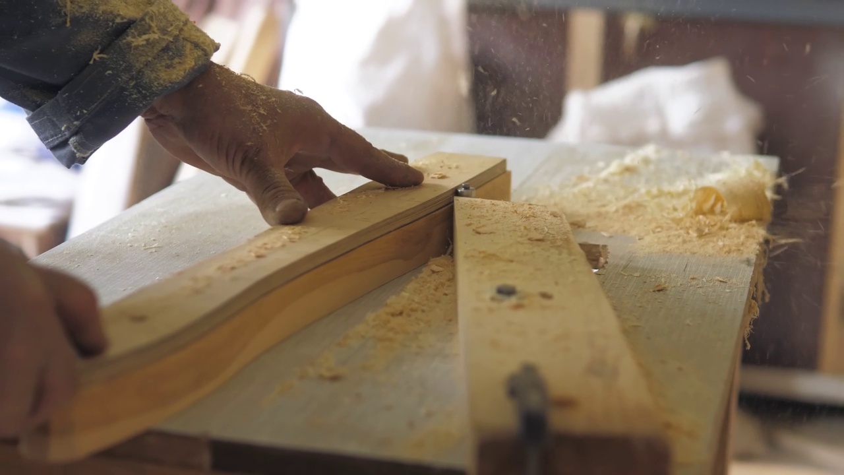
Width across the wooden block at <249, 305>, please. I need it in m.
approximately 0.07 m
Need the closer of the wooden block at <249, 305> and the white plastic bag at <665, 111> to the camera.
the wooden block
